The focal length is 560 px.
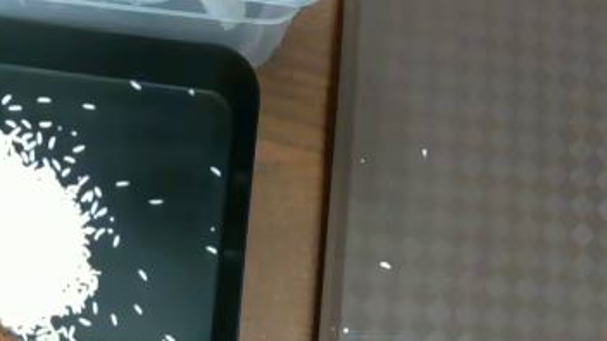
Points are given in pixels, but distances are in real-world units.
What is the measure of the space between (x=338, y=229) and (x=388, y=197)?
0.036 metres

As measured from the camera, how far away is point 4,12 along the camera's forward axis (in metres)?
0.260

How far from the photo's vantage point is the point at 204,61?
0.971 feet

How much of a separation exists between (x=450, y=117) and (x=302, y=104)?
9.0cm

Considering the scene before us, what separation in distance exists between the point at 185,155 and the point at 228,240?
0.053m

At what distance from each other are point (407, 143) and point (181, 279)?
15.3cm

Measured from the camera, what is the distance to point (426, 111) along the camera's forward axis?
13.68 inches

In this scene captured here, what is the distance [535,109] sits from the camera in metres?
0.364

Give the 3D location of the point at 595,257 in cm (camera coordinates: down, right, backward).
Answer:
(5.2, 17.2, -34.9)

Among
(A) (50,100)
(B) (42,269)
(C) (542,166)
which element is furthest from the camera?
(C) (542,166)

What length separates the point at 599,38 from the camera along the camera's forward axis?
38.7 cm

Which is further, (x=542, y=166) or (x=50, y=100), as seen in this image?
(x=542, y=166)

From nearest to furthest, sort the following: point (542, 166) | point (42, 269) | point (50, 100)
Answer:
point (42, 269) → point (50, 100) → point (542, 166)

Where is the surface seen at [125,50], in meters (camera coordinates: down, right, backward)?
(-0.063, -0.094, -0.288)

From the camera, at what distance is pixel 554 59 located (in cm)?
37.6

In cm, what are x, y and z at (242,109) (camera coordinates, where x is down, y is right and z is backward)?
(-3.3, -3.5, -31.0)

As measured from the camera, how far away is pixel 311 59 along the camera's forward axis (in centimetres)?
34.1

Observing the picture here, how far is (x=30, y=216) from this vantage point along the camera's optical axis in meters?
0.280

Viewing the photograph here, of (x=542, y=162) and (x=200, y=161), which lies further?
(x=542, y=162)

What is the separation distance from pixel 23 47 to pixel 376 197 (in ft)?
0.688

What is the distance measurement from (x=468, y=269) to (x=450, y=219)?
0.030 meters

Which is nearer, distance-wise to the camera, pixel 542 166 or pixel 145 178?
pixel 145 178

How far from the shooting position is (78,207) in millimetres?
287
